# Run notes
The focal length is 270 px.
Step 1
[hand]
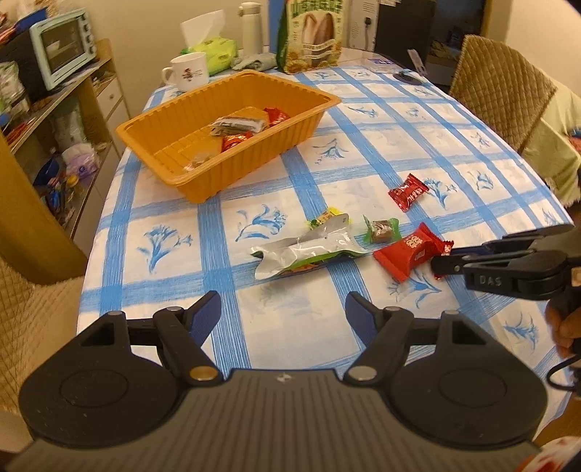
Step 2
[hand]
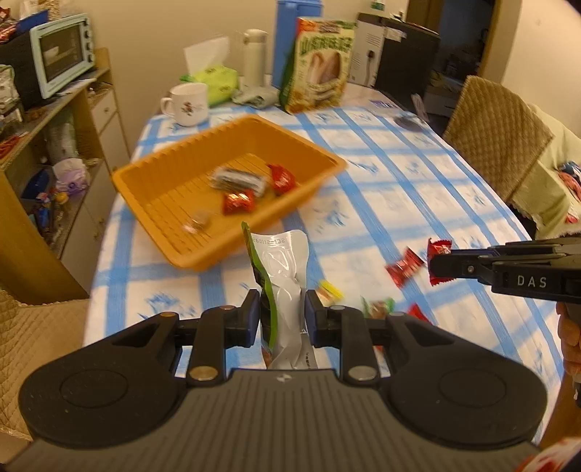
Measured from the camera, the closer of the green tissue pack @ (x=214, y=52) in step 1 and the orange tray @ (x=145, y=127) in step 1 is the orange tray.
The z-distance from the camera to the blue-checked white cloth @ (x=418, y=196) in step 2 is 44.6 centimeters.
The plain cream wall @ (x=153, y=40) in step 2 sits 92.7 centimeters from the camera.
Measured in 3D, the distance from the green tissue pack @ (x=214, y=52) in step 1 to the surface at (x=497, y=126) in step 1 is 100.9 centimeters.
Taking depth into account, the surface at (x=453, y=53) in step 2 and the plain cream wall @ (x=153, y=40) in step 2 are 445.2 centimeters apart.
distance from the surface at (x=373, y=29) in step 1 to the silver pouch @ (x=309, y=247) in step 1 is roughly 112.6 centimeters
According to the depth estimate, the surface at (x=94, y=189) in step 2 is 91.5 centimeters from the camera.
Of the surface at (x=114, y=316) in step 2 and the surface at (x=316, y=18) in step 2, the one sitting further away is the surface at (x=316, y=18) in step 2.
